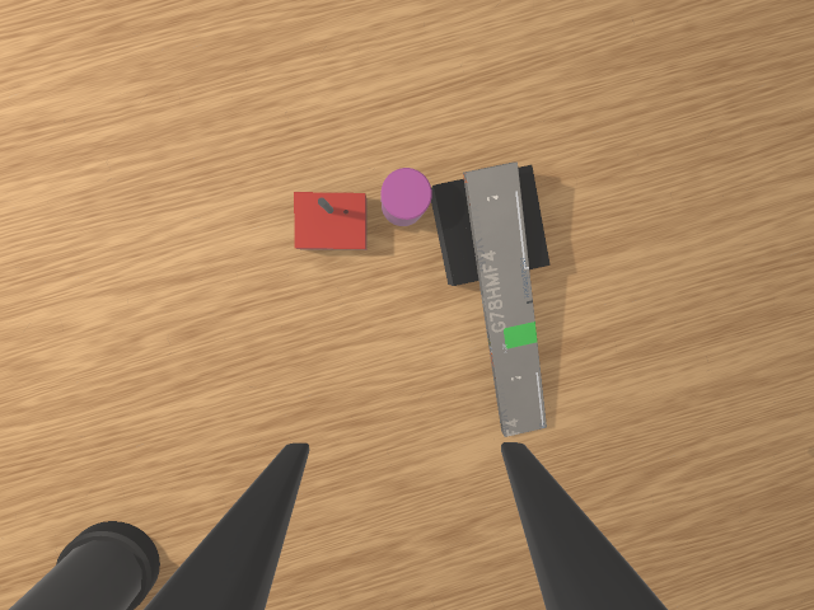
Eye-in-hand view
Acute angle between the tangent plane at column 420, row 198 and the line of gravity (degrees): 90
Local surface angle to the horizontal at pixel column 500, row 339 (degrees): 13
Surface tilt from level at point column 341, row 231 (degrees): 0
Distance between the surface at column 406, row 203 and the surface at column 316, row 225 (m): 0.089
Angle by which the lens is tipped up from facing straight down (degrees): 6
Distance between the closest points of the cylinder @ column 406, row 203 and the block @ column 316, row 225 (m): 0.014
